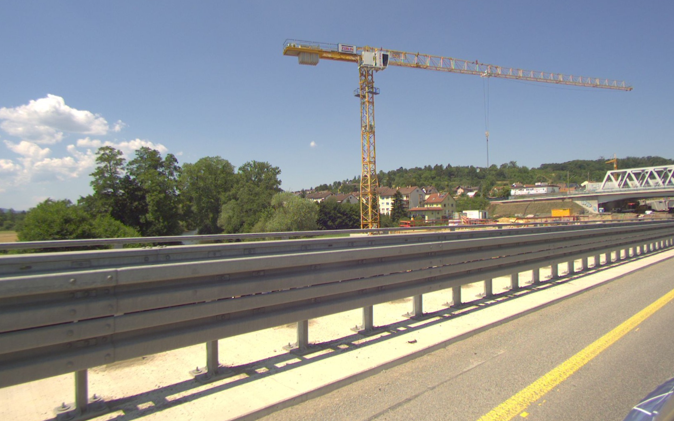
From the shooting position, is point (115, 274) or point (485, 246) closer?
point (485, 246)

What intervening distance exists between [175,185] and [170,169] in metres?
5.65

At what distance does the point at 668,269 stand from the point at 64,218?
38590mm

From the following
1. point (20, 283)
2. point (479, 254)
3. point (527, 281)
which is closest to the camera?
point (479, 254)

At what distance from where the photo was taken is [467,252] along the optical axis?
5.85 metres

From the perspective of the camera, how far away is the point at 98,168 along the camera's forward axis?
63.5 metres

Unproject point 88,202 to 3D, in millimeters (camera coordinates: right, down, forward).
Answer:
(-40095, -1337, 63401)

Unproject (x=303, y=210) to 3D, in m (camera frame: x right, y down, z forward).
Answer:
(-6.46, -0.03, 77.84)

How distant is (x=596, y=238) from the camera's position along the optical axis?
9.71 meters

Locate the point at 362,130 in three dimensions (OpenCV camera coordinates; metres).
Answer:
(3.91, -11.91, 62.53)

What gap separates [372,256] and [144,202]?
6720 cm

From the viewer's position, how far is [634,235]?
12.1m

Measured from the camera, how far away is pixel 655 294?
7.41 meters

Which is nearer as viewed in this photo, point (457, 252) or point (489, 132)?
point (457, 252)

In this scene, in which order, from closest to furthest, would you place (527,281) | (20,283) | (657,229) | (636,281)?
(527,281), (636,281), (657,229), (20,283)

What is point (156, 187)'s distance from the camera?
63.2 m

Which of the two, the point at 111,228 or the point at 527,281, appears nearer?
the point at 527,281

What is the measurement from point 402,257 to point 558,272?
5.67 metres

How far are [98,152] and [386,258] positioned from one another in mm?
69844

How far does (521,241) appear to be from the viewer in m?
7.21

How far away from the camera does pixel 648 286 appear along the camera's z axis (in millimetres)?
8252

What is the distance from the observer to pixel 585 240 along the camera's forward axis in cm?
932

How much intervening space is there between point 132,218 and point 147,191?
4.98m
